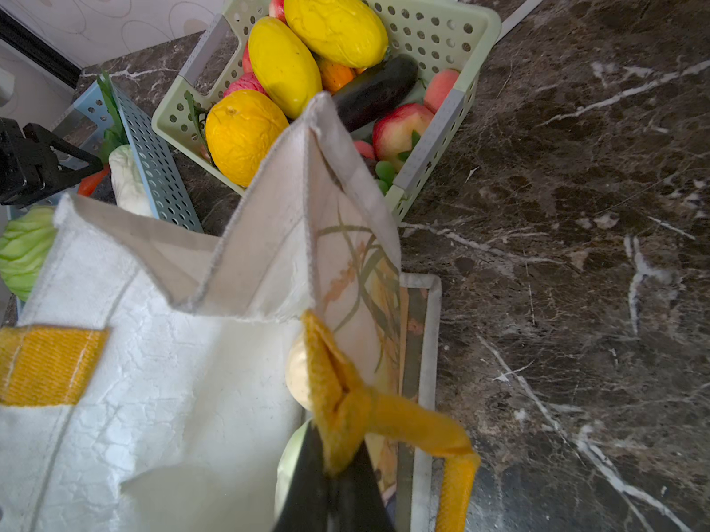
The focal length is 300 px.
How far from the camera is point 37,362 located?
0.13 meters

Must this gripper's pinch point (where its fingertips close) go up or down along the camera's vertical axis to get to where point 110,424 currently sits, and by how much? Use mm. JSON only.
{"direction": "down", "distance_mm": 41}

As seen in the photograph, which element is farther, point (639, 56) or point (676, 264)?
point (639, 56)

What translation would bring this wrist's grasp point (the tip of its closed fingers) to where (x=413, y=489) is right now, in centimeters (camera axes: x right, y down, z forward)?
(5.4, 12.2, 15.5)

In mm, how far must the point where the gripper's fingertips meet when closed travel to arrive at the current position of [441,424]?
37

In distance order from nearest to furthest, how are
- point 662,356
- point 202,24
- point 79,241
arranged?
point 79,241 → point 662,356 → point 202,24

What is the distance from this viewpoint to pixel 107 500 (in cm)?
18.1

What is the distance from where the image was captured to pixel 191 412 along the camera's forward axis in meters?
0.21

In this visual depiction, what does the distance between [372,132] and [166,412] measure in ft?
0.93

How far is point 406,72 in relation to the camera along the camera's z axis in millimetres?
292

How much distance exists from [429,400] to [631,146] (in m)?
0.26

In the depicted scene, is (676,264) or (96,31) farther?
(96,31)

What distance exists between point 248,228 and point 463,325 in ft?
0.73

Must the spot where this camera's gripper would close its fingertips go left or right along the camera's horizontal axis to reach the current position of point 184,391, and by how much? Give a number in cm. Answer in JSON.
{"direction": "left", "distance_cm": 10.9}

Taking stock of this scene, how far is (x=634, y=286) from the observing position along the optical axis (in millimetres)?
241

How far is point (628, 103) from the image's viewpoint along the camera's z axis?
0.885ft

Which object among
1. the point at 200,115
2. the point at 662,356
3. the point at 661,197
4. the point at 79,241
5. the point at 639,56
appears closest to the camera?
the point at 79,241

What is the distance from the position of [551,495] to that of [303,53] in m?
0.39

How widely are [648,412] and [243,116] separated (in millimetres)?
356

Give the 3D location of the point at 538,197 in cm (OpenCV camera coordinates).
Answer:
(15.9, -5.7, 27.3)

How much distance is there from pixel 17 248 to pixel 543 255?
0.45 metres

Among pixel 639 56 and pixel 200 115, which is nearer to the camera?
pixel 639 56

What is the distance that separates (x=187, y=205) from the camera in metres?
0.36

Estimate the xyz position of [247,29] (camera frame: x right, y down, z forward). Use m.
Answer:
(-0.130, -0.267, 0.347)

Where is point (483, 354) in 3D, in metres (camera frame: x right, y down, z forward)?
(0.105, 0.069, 0.257)

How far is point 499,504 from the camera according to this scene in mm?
233

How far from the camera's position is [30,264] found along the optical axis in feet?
0.80
